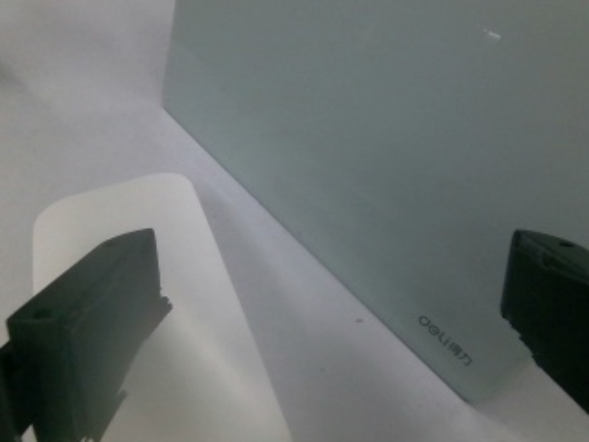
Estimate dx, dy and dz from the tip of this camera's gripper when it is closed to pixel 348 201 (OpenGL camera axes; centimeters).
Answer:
(1.2, 1.4, -4.3)

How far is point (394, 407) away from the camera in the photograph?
0.139 meters

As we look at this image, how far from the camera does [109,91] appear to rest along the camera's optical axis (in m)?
0.242

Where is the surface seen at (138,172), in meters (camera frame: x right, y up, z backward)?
(-0.078, 0.025, -0.202)

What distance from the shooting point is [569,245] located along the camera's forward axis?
0.264 feet

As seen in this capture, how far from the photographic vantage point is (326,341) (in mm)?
152

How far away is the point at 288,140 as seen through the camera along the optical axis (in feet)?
0.557

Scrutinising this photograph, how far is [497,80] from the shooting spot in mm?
108

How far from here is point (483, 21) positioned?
0.107m

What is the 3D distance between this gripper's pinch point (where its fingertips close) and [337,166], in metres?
0.051

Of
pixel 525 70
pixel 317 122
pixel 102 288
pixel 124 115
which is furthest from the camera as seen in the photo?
pixel 124 115

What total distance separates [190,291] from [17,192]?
11.2 centimetres

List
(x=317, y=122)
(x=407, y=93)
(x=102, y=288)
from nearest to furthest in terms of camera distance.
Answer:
(x=102, y=288)
(x=407, y=93)
(x=317, y=122)

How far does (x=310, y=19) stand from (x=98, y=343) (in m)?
0.129

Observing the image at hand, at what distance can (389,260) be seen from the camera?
0.487 ft

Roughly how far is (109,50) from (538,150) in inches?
10.63

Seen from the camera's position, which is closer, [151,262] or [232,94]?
[151,262]

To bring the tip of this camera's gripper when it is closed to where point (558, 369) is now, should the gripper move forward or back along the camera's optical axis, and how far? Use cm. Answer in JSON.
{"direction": "back", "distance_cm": 3.9}

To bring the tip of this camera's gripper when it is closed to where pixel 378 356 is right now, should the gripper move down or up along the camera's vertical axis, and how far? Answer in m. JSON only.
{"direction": "down", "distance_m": 0.044}

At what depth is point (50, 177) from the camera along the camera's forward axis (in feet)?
0.645

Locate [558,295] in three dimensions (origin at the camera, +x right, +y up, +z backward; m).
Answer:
(0.049, -0.014, -0.073)

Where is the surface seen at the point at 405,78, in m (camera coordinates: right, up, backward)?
(0.035, 0.045, -0.127)

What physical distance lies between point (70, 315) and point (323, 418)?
10.2cm

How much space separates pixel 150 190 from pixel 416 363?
0.130m

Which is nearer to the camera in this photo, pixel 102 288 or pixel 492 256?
pixel 102 288

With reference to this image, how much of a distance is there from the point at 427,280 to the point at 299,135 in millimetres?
76

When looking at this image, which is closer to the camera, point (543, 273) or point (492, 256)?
point (543, 273)
